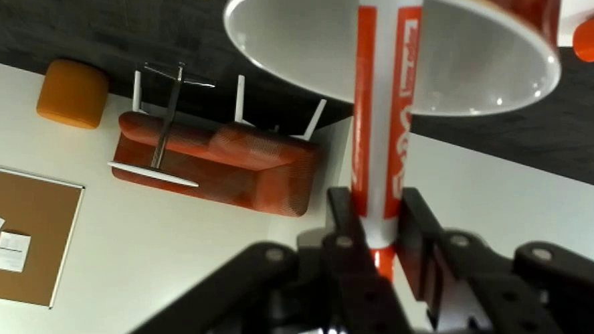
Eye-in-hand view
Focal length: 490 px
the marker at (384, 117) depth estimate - 14.1 centimetres.
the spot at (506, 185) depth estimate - 427.4 centimetres.
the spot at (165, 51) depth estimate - 311.5 centimetres.
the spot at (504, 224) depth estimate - 427.9 centimetres.
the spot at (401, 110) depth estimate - 14.1 centimetres.
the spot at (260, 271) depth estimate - 11.3 centimetres.
